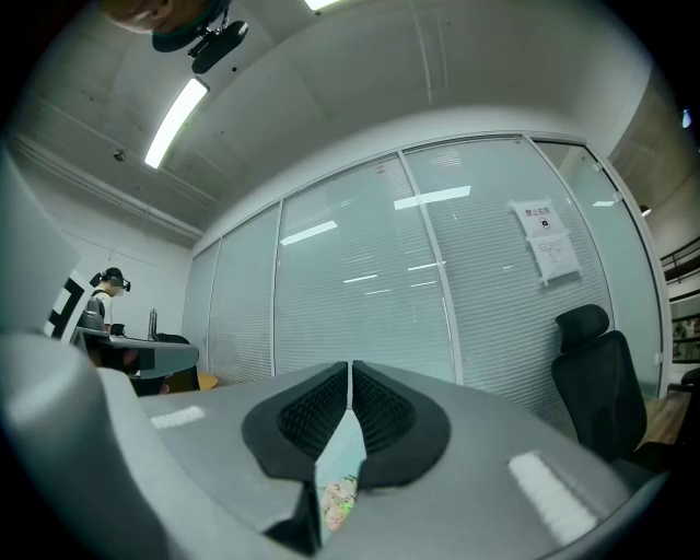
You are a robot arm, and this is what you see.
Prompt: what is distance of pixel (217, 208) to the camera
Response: Depth: 224.2 cm.

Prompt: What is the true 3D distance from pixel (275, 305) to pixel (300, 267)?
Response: That's roughly 34.7 cm.

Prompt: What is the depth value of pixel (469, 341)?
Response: About 66.0 cm from the camera.

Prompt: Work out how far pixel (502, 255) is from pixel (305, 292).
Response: Estimated: 118.3 cm.

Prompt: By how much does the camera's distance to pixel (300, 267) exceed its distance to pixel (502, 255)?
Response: It's 46.7 cm deeper.

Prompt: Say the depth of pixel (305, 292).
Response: 107.9 cm or so.

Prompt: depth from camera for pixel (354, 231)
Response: 105.2 cm, roughly.

